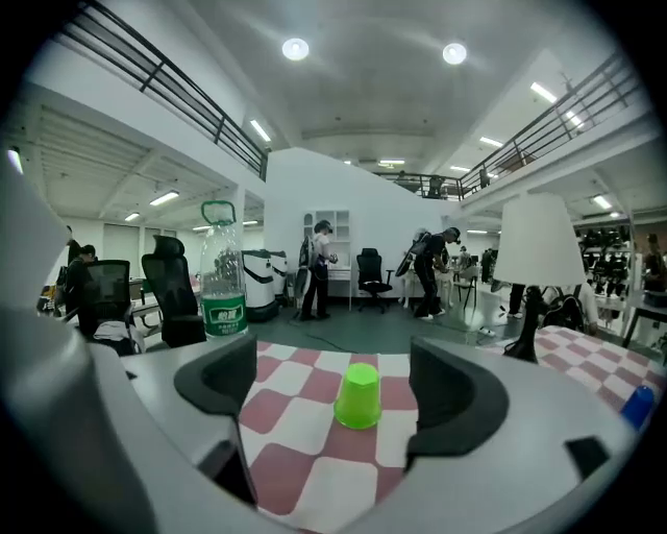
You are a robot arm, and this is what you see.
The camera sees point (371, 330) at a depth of 6.6 ft.
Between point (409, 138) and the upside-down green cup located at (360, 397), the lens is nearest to the upside-down green cup located at (360, 397).
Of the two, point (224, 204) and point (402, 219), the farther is point (402, 219).
